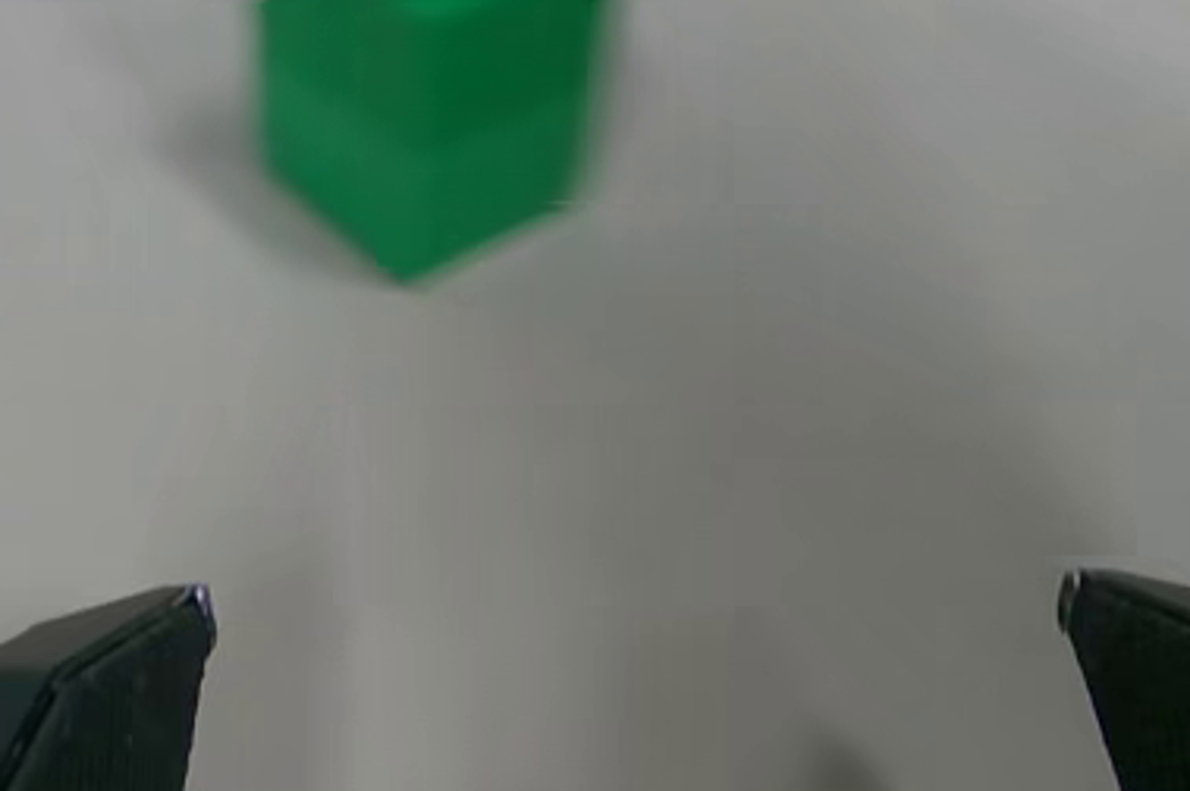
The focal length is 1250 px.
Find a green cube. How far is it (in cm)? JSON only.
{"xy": [434, 70], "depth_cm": 14.3}
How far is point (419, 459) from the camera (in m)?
0.150
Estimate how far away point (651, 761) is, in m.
0.126
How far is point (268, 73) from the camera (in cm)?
16.3
